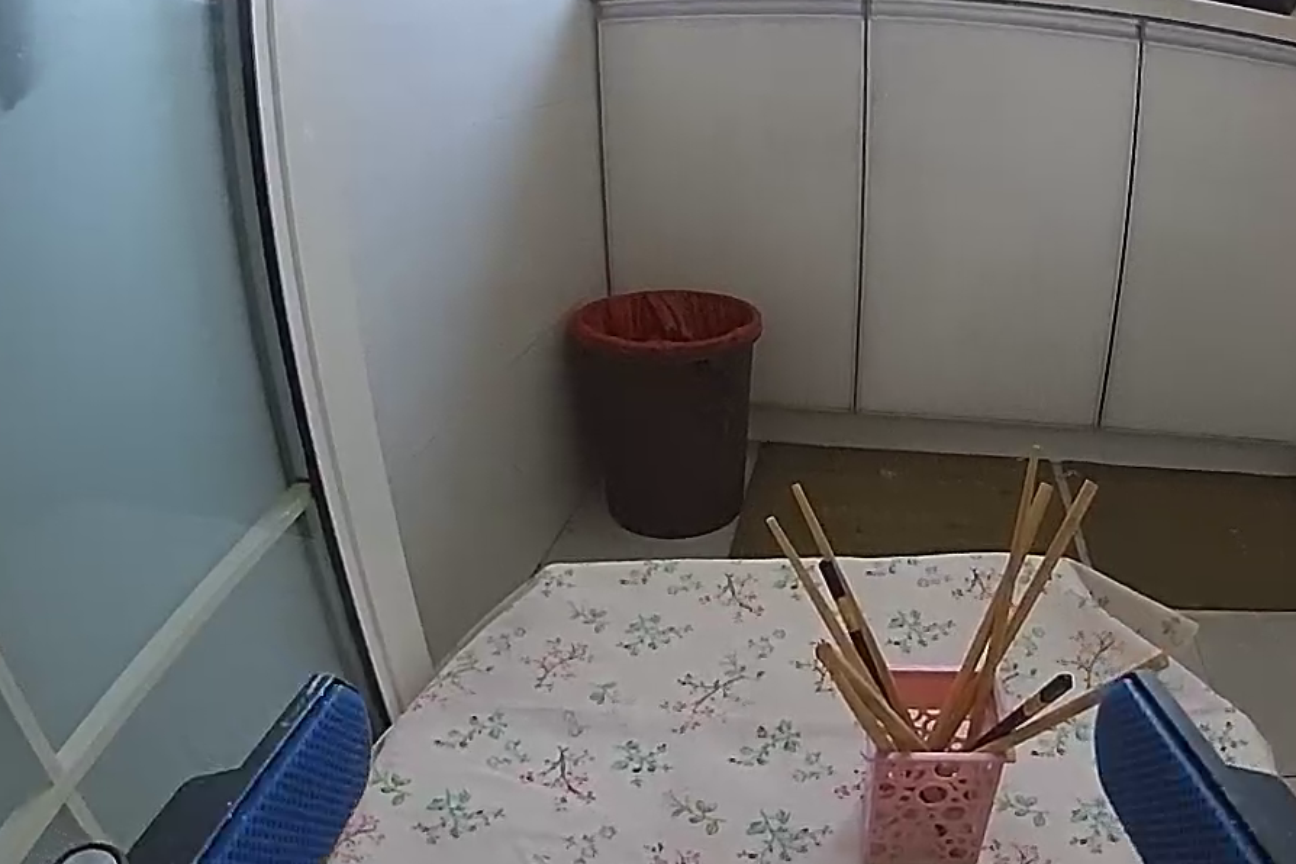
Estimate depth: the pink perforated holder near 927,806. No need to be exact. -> 447 mm.
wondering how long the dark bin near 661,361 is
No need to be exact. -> 369 mm.
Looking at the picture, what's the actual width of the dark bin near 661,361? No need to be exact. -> 232 mm.
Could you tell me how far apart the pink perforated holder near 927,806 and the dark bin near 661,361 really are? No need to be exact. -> 769 mm.
